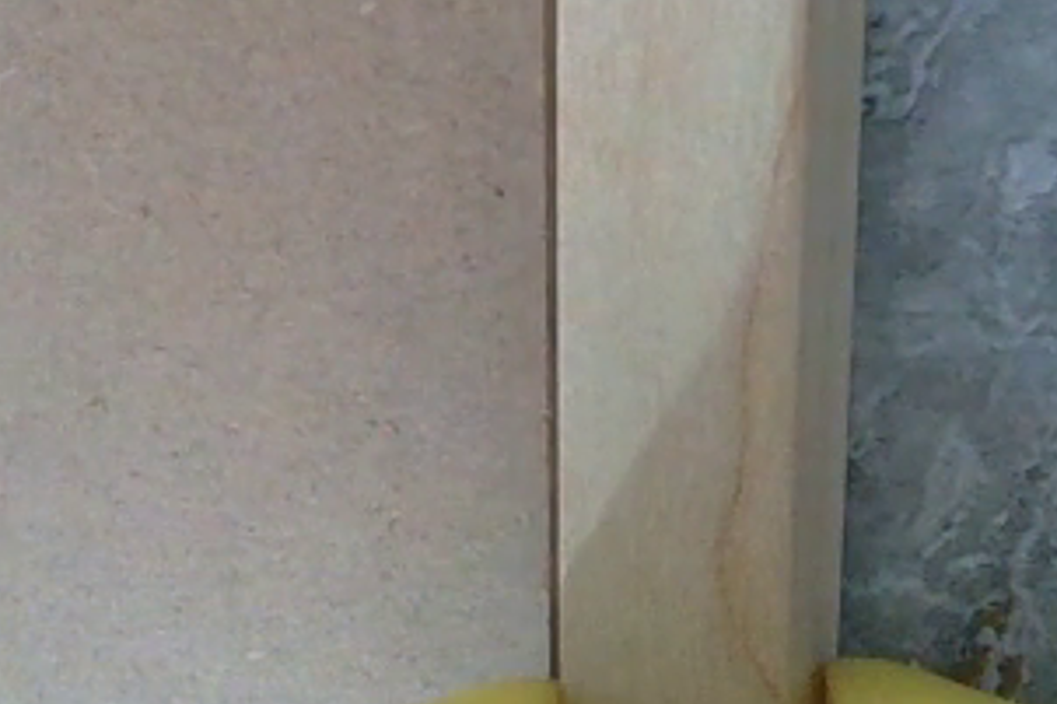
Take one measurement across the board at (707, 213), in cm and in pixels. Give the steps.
Physical size ~ 1.9 cm
Opposite edges: (554, 213), (852, 213)
Size in the image = 852 - 554 = 298 px
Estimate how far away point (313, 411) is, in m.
0.110
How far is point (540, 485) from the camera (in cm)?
10.5
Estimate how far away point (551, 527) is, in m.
0.099
